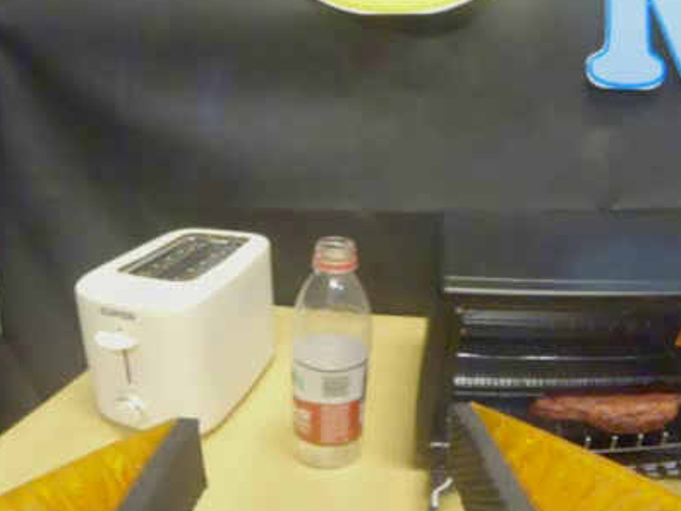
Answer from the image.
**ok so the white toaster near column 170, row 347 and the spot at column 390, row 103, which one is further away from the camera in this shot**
the spot at column 390, row 103

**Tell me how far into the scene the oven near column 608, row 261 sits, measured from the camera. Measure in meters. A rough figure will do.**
0.45 meters

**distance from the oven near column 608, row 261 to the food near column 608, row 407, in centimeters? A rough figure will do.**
15 centimeters

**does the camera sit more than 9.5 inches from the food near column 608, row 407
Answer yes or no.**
yes

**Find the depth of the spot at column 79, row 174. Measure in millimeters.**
794 millimeters

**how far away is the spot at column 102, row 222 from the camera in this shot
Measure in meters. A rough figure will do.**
0.82 meters

